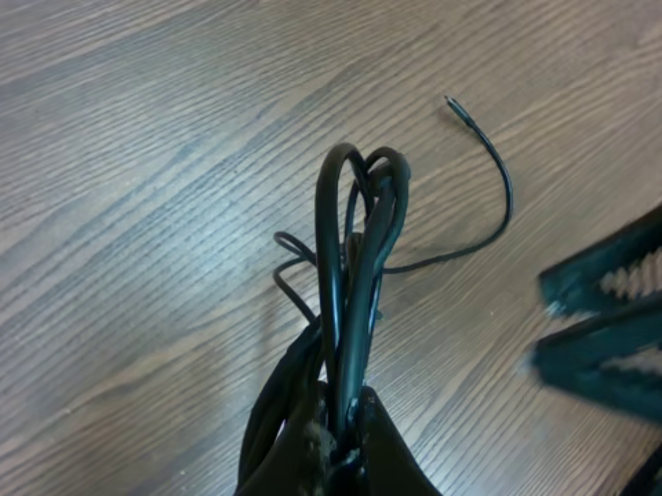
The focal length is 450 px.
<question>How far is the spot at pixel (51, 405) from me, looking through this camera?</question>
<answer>Roughly 0.302 m</answer>
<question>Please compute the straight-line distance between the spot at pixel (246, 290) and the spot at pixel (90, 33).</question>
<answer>Roughly 0.225 m</answer>
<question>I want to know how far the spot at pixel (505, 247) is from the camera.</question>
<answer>Roughly 0.424 m</answer>
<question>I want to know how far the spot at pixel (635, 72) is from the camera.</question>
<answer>Roughly 0.509 m</answer>
